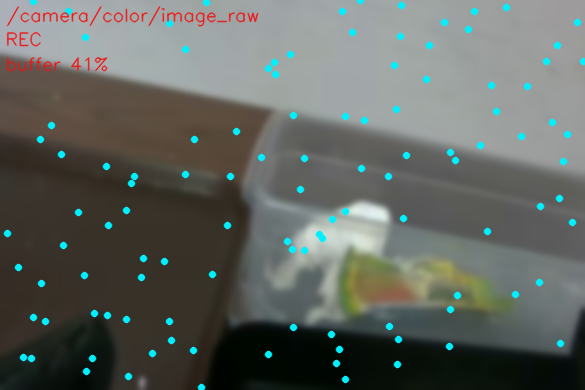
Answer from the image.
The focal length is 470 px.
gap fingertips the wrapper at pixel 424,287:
193 millimetres
